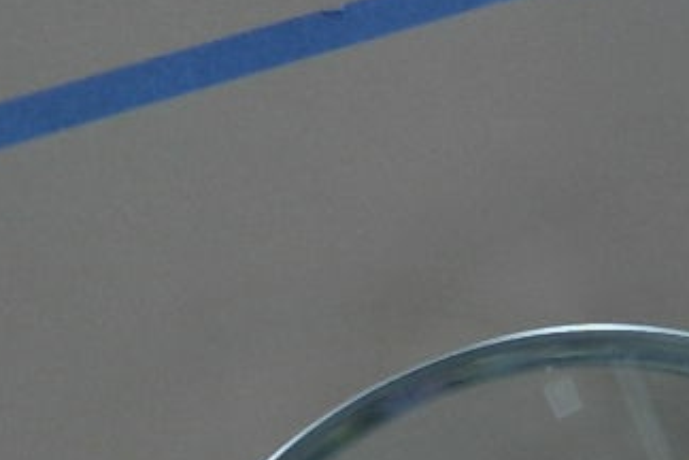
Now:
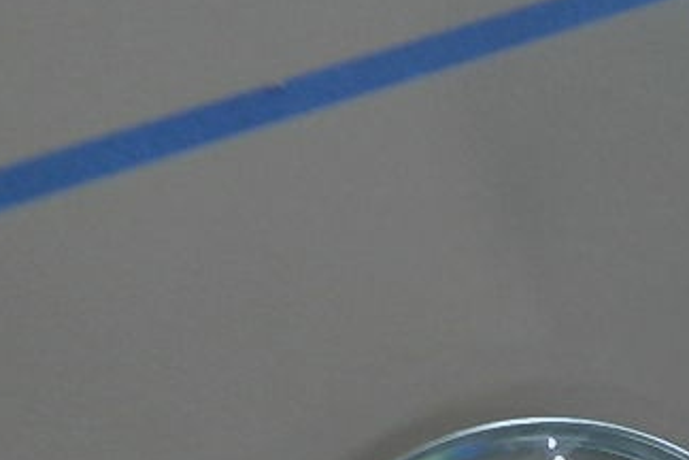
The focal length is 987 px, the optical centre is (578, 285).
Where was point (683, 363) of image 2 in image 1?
out of view
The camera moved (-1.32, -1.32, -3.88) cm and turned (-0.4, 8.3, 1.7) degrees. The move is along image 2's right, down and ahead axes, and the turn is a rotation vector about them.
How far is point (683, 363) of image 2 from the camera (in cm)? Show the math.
Same point in image 1: out of view, so can't triangulate
Depth ≈ 30.6 cm
